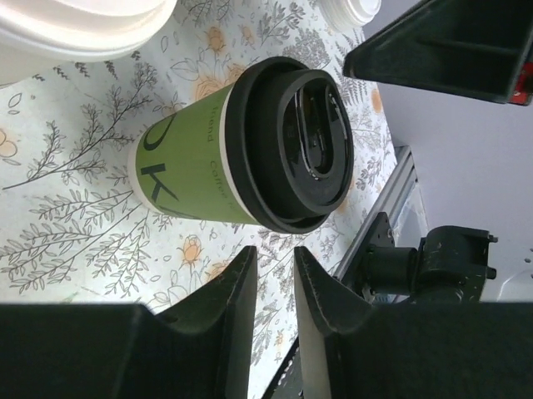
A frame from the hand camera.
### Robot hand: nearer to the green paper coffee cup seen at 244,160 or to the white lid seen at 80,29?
The green paper coffee cup

